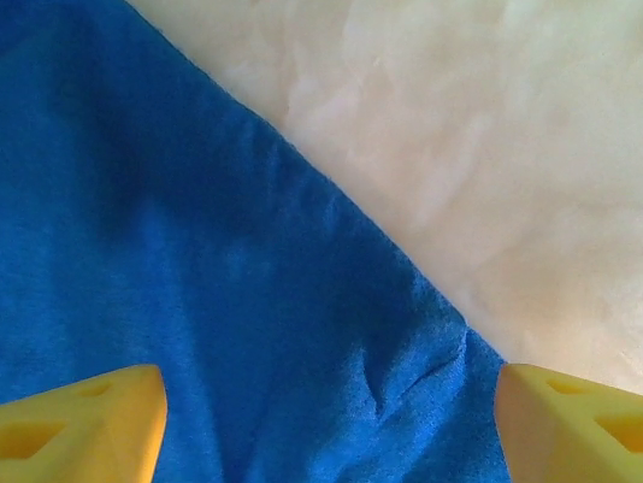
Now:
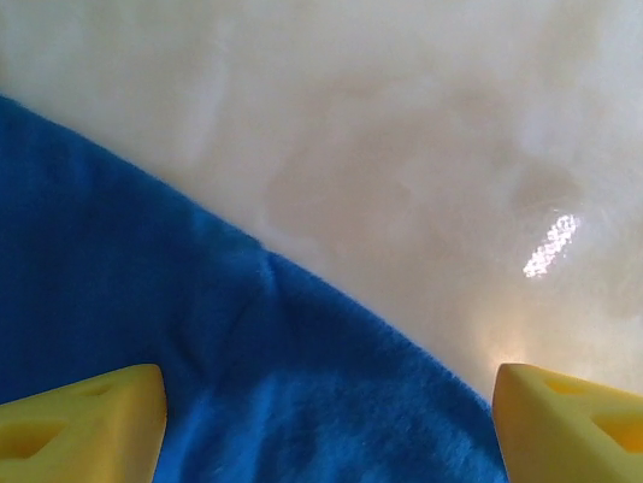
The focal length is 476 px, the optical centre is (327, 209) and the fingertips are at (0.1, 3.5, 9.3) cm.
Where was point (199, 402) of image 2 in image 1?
[366, 430]
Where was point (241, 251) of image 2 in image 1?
[448, 322]
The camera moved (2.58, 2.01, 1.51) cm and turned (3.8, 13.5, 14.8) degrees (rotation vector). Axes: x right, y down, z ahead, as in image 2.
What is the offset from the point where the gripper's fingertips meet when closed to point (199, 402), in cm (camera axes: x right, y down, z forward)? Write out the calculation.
Match in image 1: (366, 430)
Lens distortion: small
Without the rotation = (366, 430) rotated by (-3.8, -13.5, -14.8) degrees = (315, 465)
Parallax in x = 315 - 199 = 116 px
Pixels from centre = 315 - 327 = -12 px
Depth = (focal length * move right - pixels from centre * move ahead) / parallax = (476 * 2.58 - (-12) * 1.51) / 116 = (1228.08 - (-18.12)) / 116 = 1246.2 / 116 = 10.7 cm
Right of the camera = (x - centre x) * depth / focal length = (199 - 327) * 10.7 / 476 = -2.9 cm
Down from the camera = (y - centre y) * depth / focal length = (402 - 209) * 10.7 / 476 = 4.3 cm
From the fingertips = (right, down, depth) - fingertips = (-2.9, 4.3, 10.7) - (0.1, 3.5, 9.3) = (-3.0, 0.8, 1.4) cm
Would the fingertips close on that exact spot? maybe
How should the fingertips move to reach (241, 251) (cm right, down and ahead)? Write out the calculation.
Match in image 1: (448, 322)
Lens distortion: small
Without the rotation = (448, 322) rotated by (-3.8, -13.5, -14.8) degrees = (364, 331)
Parallax in x = 364 - 241 = 123 px
Pixels from centre = 364 - 327 = 37 px
Depth = (focal length * move right - pixels from centre * move ahead) / parallax = (476 * 2.58 - 37 * 1.51) / 123 = (1228.08 - 55.87) / 123 = 1172.21 / 123 = 9.5 cm
Right of the camera = (x - centre x) * depth / focal length = (241 - 327) * 9.5 / 476 = -1.7 cm
Down from the camera = (y - centre y) * depth / focal length = (251 - 209) * 9.5 / 476 = 0.8 cm
From the fingertips = (right, down, depth) - fingertips = (-1.7, 0.8, 9.5) - (0.1, 3.5, 9.3) = (-1.8, -2.7, 0.2) cm
Would the fingertips close on that exact spot? no
